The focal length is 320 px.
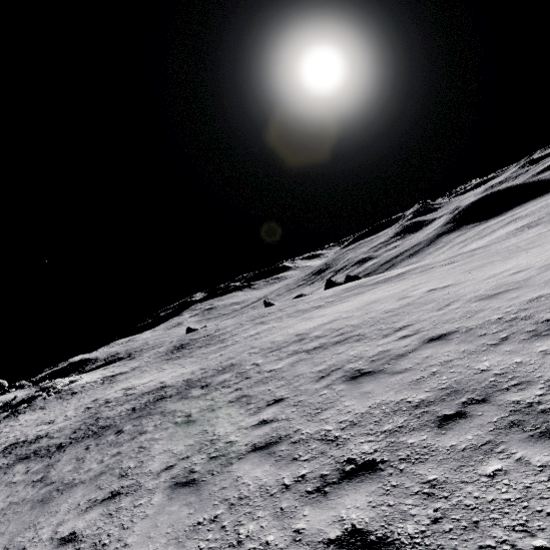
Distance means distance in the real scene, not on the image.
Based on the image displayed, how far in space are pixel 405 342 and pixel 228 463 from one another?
4.78 metres

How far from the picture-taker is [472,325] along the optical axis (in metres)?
6.89

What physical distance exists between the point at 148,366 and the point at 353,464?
35.0m

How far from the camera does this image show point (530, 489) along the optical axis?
280 cm

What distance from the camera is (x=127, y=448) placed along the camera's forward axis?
32.0ft

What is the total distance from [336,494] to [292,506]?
23.0 inches

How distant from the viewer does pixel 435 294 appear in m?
11.7

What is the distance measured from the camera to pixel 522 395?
404 cm

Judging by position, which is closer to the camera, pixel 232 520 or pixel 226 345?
pixel 232 520

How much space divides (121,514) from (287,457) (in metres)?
3.41

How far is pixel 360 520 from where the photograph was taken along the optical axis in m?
3.27

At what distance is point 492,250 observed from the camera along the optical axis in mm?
17218

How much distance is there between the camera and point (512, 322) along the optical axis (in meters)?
6.14

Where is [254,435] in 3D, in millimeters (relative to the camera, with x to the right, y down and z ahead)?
(-424, 3293, 6508)

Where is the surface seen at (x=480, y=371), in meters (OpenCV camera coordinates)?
(3.08, 1.47, 5.00)

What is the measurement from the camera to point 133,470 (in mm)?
7709

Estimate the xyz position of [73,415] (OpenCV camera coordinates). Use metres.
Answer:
(-14.51, 10.17, 22.20)

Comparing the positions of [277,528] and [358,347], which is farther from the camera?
[358,347]

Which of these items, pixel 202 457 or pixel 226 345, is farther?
pixel 226 345

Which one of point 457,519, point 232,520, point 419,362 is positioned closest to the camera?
point 457,519

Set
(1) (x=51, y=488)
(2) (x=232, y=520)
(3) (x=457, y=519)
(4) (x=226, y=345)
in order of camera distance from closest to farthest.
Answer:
(3) (x=457, y=519) < (2) (x=232, y=520) < (1) (x=51, y=488) < (4) (x=226, y=345)

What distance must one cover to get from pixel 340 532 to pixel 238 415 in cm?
536

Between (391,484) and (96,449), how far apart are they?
11.7 meters
